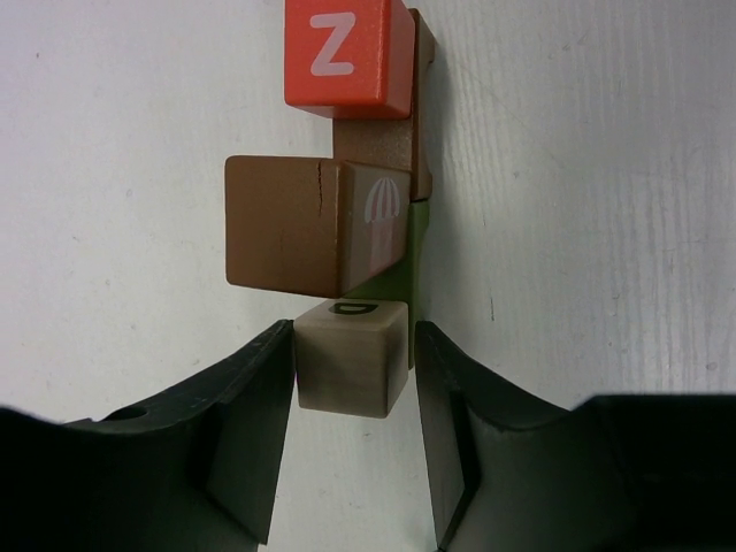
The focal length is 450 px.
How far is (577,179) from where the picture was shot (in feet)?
0.55

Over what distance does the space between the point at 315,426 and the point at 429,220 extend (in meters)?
0.11

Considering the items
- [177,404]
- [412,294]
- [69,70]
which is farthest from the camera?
[69,70]

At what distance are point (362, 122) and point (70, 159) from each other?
173 mm

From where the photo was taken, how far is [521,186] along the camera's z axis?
173 mm

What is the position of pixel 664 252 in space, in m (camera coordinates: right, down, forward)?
(0.106, -0.010, 0.163)

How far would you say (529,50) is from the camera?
0.16 m

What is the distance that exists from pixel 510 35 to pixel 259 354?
0.14 m

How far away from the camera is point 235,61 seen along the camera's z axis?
0.20m

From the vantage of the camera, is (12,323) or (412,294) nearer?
(412,294)

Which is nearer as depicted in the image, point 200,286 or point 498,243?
point 498,243

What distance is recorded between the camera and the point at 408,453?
20.7 centimetres

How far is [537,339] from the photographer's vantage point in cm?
18.2

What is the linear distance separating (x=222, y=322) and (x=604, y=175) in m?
0.18

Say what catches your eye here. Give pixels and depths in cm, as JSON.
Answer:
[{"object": "brown block", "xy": [300, 224], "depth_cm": 9.8}, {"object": "olive block", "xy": [405, 270], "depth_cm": 15.8}, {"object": "tan block", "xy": [351, 360], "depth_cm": 13.0}]

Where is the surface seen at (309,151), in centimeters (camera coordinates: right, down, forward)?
(-2.8, -5.6, 19.4)

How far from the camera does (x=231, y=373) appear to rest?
9.6cm

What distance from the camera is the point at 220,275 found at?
0.713 ft
